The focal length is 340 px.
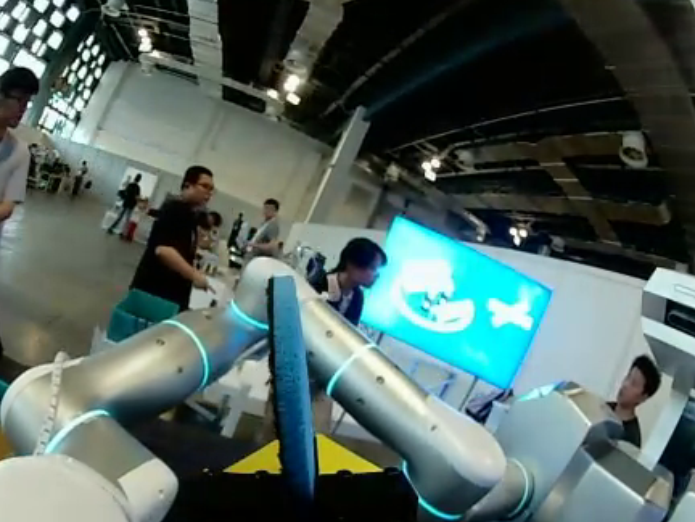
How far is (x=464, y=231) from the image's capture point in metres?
8.047

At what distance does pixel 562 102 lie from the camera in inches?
148.30

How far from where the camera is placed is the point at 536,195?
622.8 cm

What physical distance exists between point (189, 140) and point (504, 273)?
772.6 centimetres

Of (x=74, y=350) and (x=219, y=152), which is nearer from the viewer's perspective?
(x=74, y=350)

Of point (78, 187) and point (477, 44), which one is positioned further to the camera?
point (78, 187)

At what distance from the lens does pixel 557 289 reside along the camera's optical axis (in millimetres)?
2654

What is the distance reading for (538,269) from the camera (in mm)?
2956

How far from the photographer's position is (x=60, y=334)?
2.183 metres

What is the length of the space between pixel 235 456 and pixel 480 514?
79.2 centimetres

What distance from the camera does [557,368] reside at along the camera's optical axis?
7.769ft

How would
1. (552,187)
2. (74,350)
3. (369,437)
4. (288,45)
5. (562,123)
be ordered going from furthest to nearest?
(552,187) → (288,45) → (562,123) → (369,437) → (74,350)

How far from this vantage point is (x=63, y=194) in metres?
6.395

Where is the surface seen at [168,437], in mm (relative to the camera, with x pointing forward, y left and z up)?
(817, 532, -521)

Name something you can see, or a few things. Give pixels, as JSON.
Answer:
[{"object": "blue insole", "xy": [290, 397]}]

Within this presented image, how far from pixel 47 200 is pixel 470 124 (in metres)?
9.213

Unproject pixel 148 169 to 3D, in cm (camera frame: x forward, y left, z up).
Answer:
(698.3, 464.8, 234.4)

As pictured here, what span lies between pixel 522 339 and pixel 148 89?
361.27 inches
